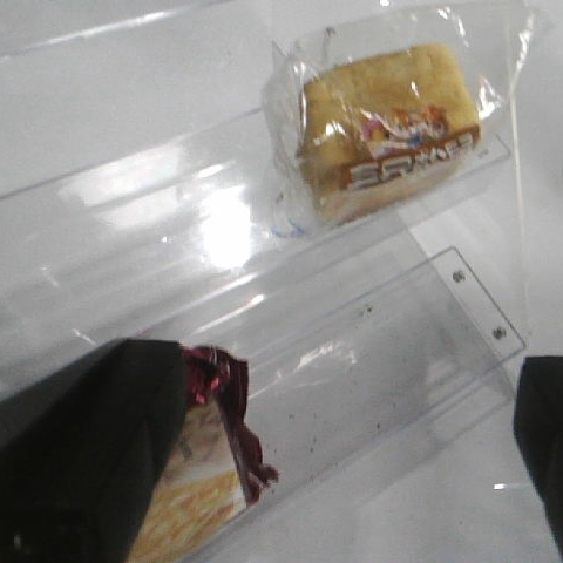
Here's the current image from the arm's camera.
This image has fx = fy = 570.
Q1. How wide is the bread at (x=391, y=120), so I know how far to open the claw in meters? Answer in JSON.
A1. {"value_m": 0.076}

Q2. How far away from the viewer does the bread at (x=391, y=120) sit in meters? Answer in JSON.
A2. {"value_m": 0.227}

